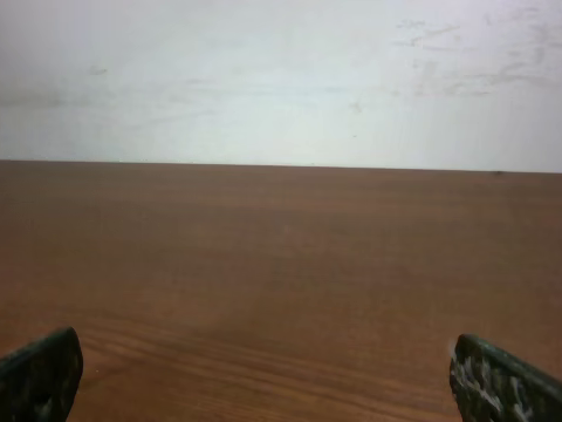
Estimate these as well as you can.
The image puts the spot at pixel (31, 272) at a depth of 43.6 centimetres.
The camera is separated from the spot at pixel (77, 236) by 50.3 centimetres.
When the spot at pixel (207, 297) and the spot at pixel (237, 87) are compared by distance to the camera, the closer is the spot at pixel (207, 297).
From the viewpoint of this photo, the spot at pixel (280, 18) is 53.9 centimetres away.
Taking depth into account, the spot at pixel (280, 18) and the spot at pixel (537, 394) are 56.5 centimetres apart.
The distance from the spot at pixel (31, 272) to the spot at pixel (207, 297) is 23.1 centimetres.
